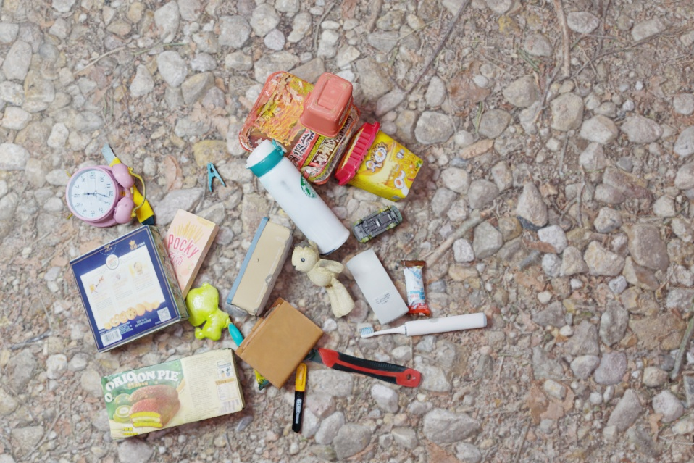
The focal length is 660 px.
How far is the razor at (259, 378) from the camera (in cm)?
120.1
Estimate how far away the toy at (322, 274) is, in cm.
117.6
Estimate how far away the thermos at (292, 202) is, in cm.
117.0
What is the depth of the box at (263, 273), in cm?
119.1
